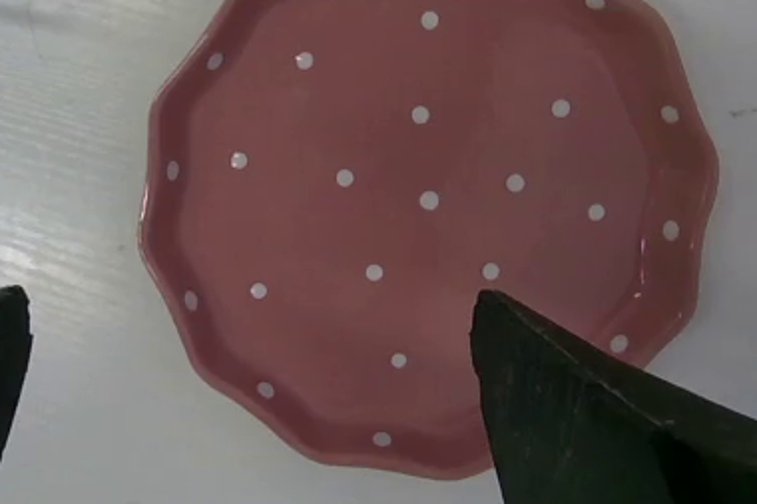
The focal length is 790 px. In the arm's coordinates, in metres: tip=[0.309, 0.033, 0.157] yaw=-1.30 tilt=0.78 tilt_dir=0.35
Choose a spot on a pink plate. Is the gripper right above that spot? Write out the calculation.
Pink plate: pixel (425, 112)
Where the gripper would land: (292, 224)
Error right in the image ≈ 0.046 m
Error up in the image ≈ 0.040 m
Image right, in the arm's axes = (cos(yaw), sin(yaw)) = (cos(-1.30), sin(-1.30)) = (0.267, -0.964)
Image up, in the arm's axes = (-sin(yaw), cos(yaw)) = (0.964, 0.267)
Move = error right × image right + error up × image up = 0.046 × (0.267, -0.964) + 0.040 × (0.964, 0.267) = (0.051, -0.034) m
Goal = tip + move = (0.309, 0.033) + (0.051, -0.034) = (0.360, -0.001) m
Length of the move = √(0.051² + (-0.034)²) = 0.061 m
Lined up (within 0.02 m)? 0.061 ≥ 0.02, so no
